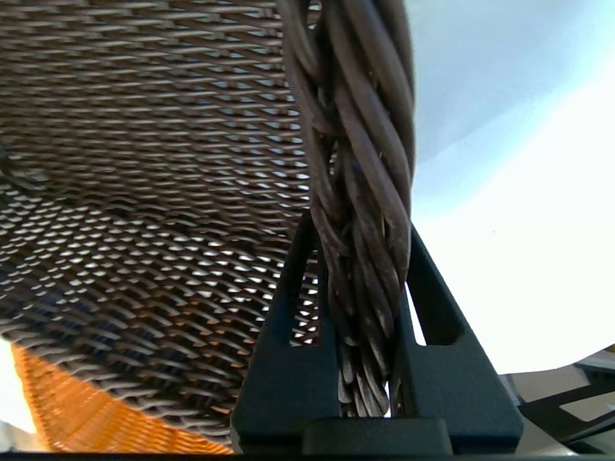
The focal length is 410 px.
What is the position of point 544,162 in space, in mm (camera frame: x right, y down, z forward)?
(143, -41, 246)

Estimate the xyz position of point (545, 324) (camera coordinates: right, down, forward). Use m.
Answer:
(0.177, 0.070, 0.304)

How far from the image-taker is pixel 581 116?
0.223 metres

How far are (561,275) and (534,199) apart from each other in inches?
2.52

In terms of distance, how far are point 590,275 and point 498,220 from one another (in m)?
0.073

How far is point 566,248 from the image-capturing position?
0.272 m

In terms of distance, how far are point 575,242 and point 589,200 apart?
32mm

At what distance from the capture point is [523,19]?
0.204m

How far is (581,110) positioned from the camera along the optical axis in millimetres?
222

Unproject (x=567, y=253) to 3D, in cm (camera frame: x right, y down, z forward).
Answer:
(17.4, 1.5, 27.4)

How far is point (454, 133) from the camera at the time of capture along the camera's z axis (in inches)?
9.76

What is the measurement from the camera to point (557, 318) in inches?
11.73

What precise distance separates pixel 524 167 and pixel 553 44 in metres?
0.072

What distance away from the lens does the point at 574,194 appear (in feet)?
0.827

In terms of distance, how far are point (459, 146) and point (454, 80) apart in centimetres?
4.1

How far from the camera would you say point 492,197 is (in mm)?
268

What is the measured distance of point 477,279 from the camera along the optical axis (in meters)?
0.304
